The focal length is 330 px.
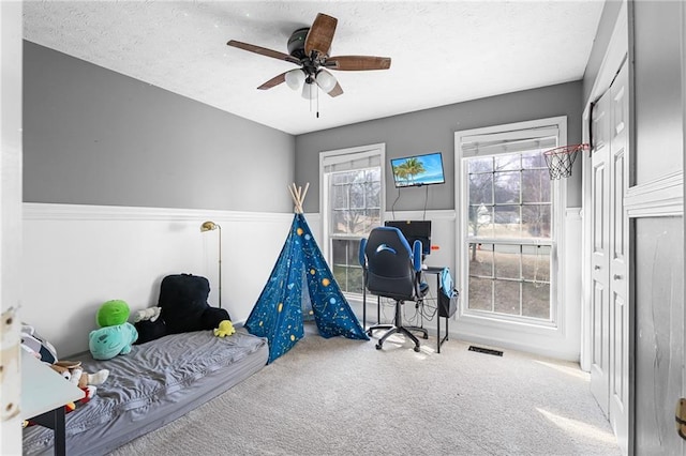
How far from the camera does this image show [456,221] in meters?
3.41

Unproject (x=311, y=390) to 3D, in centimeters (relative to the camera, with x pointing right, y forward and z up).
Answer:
(-23, 240, -119)

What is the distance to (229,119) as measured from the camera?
3631mm

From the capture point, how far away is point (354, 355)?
3000 millimetres

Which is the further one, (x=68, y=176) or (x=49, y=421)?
(x=68, y=176)

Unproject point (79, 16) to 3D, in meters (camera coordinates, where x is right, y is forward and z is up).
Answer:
(-1.60, 2.00, 1.29)

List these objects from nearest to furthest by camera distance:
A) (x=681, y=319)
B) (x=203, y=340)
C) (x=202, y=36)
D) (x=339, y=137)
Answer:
(x=681, y=319)
(x=202, y=36)
(x=203, y=340)
(x=339, y=137)

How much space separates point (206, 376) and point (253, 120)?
2.82 metres

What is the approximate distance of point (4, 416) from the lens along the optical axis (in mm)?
399

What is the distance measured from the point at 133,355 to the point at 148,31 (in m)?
2.24

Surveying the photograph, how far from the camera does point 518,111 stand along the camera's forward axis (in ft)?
10.2

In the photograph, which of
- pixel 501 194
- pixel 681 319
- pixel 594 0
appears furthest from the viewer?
pixel 501 194

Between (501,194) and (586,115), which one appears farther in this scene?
(501,194)

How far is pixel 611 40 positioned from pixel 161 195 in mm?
3386

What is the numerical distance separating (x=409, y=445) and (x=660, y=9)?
2134 millimetres

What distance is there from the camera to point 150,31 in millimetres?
2154

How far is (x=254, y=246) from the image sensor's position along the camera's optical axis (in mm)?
3947

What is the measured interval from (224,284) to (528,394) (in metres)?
2.95

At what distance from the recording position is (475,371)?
268cm

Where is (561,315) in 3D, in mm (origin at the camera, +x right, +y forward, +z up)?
(1953, 2938, -782)

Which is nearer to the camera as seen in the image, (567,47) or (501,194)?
(567,47)

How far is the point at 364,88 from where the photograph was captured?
3014 millimetres

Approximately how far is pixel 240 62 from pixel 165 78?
0.78 meters
